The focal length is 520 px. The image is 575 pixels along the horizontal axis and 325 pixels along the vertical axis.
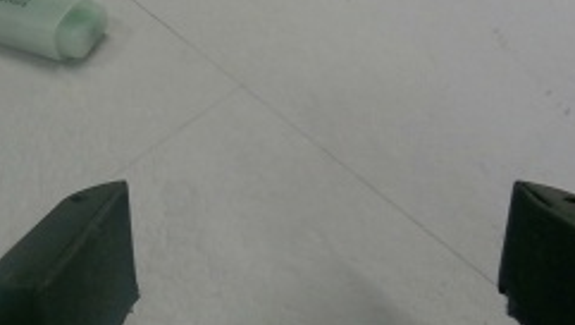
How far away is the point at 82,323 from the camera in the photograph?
0.073 m

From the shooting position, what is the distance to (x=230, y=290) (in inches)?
5.22

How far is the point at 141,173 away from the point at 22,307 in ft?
0.299

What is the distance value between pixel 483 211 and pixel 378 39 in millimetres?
75

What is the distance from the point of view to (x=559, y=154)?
0.543ft

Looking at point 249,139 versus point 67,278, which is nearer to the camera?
point 67,278

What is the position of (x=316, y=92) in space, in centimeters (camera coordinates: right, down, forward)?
(0.9, -2.3, 17.4)

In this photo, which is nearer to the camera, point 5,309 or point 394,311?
point 5,309

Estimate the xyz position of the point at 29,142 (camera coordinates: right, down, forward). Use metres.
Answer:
(-0.078, -0.006, 0.155)

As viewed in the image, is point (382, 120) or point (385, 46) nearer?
point (382, 120)

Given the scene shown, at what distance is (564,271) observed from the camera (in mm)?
81

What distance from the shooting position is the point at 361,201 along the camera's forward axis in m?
0.150

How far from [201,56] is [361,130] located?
0.061 m

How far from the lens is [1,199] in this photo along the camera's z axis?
14.4 centimetres

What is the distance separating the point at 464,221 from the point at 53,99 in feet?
0.434

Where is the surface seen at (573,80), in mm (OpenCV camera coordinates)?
(100, -29, 185)

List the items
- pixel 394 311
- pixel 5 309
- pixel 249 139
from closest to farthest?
1. pixel 5 309
2. pixel 394 311
3. pixel 249 139

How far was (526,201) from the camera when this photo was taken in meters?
0.090

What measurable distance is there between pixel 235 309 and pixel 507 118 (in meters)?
0.108

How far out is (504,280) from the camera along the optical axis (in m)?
0.097

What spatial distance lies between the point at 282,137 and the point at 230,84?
0.028 m

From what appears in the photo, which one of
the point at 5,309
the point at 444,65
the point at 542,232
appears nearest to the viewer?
the point at 5,309

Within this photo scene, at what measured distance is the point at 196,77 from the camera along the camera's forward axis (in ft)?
0.573
